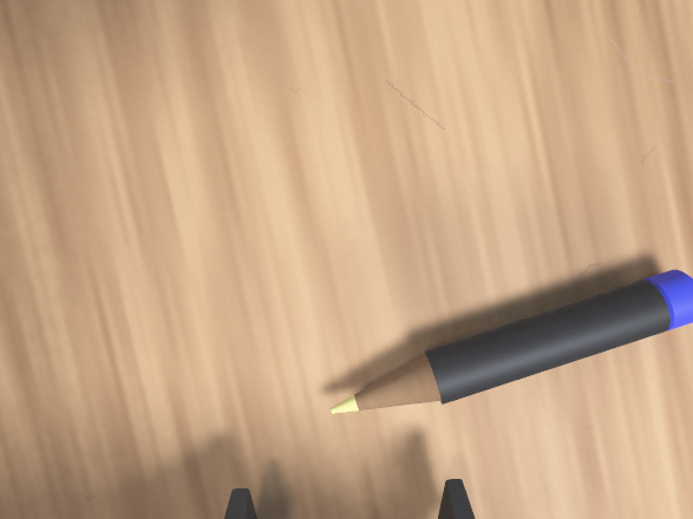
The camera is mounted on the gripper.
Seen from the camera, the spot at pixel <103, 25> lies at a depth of 0.132 m.
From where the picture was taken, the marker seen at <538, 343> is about 0.117 m away.
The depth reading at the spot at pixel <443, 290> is 0.131 m.
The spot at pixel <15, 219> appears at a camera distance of 0.134 m.
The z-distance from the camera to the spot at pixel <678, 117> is 0.129 m.
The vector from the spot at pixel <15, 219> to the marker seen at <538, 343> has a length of 0.139 m.
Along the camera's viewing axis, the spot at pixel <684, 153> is 0.129 m out.
